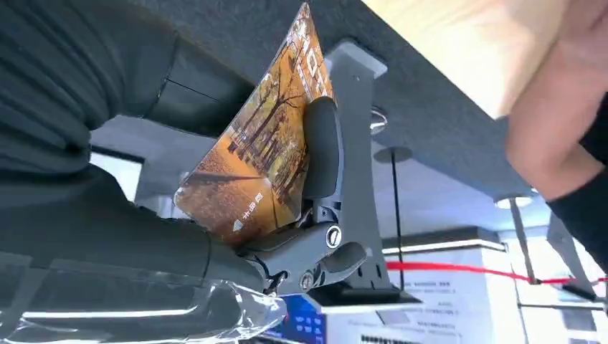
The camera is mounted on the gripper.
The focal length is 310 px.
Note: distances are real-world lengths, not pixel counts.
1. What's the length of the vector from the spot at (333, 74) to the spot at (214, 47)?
2 ft
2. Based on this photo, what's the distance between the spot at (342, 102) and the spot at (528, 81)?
3 ft
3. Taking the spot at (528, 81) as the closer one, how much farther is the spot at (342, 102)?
3 ft
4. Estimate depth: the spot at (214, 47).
4 ft
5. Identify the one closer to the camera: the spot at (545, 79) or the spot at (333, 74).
the spot at (545, 79)
